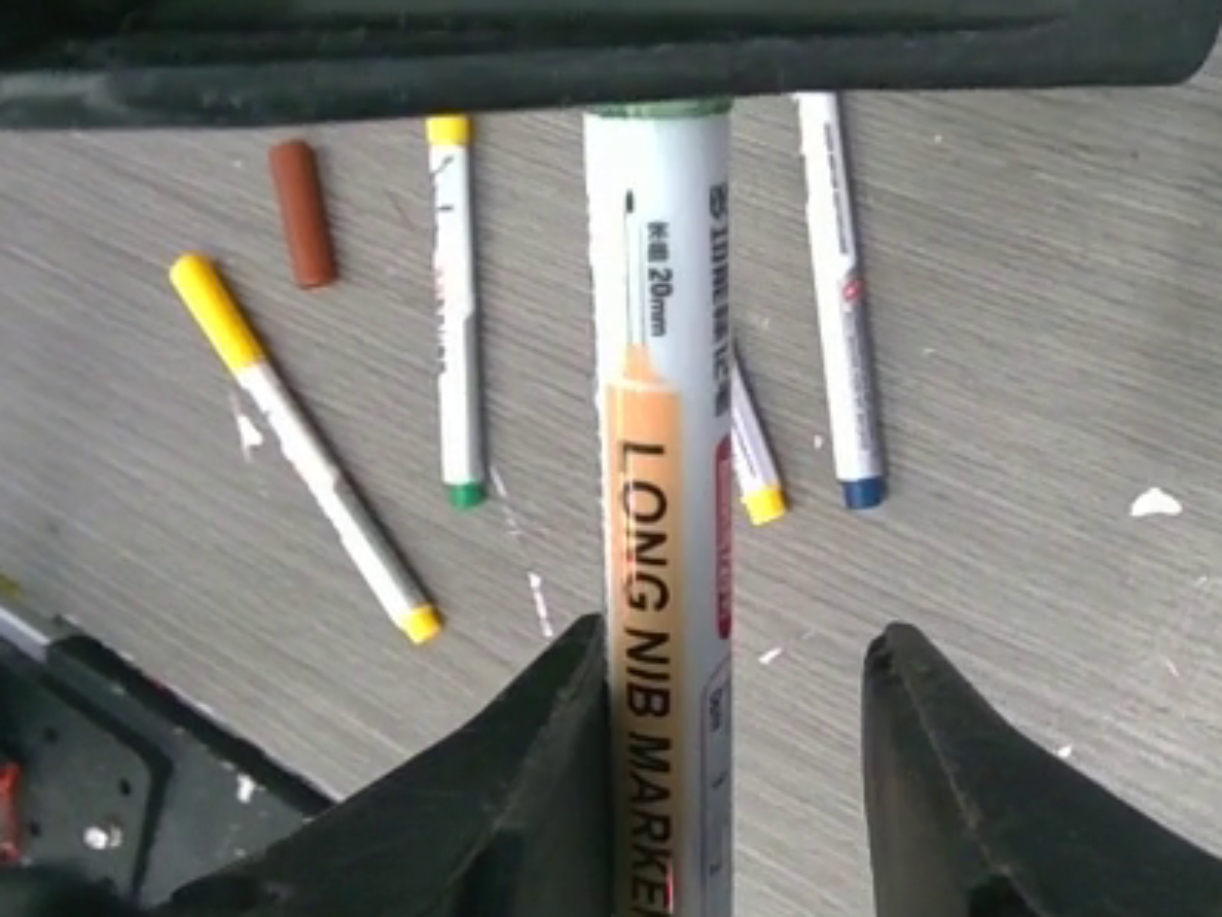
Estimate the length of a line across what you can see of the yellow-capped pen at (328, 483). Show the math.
Real size ≈ 14.2 cm
Endpoints: (181, 257), (428, 637)
Size in the image = √((428 − 181)² + (637 − 257)²) = 453 px
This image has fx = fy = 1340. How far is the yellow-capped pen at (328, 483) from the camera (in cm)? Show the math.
Distance = focal length × real size / size in the image = 1340 × 14.2 / 453 = 42.0 cm
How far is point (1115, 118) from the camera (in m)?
0.292
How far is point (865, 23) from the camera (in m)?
0.088
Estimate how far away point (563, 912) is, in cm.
9.5
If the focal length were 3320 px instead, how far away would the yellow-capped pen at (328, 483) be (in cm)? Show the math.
Distance = focal length × real size / size in the image = 3320 × 14.2 / 453 = 104.1 cm
